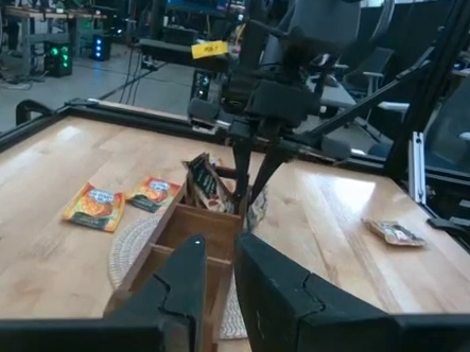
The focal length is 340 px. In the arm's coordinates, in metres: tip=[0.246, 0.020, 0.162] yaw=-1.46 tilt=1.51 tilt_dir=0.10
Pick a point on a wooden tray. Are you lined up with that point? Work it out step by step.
Wooden tray: pixel (188, 221)
Going straight down, the gripper lands: below the image
Offset right in the image ≈ 0.012 m
Offset up in the image ≈ 0.219 m
Image right, in the arm's axes = (cos(yaw), sin(yaw)) = (cos(-1.46), sin(-1.46)) = (0.111, -0.994)
Image up, in the arm's axes = (-sin(yaw), cos(yaw)) = (0.994, 0.111)
Move = offset right × image right + offset up × image up = 0.012 × (0.111, -0.994) + 0.219 × (0.994, 0.111) = (0.219, 0.012) m
Goal = tip + move = (0.246, 0.020) + (0.219, 0.012) = (0.465, 0.032) m
Length of the move = √(0.219² + 0.012²) = 0.219 m
Lined up (within 0.02 m)? 0.219 ≥ 0.02, so no
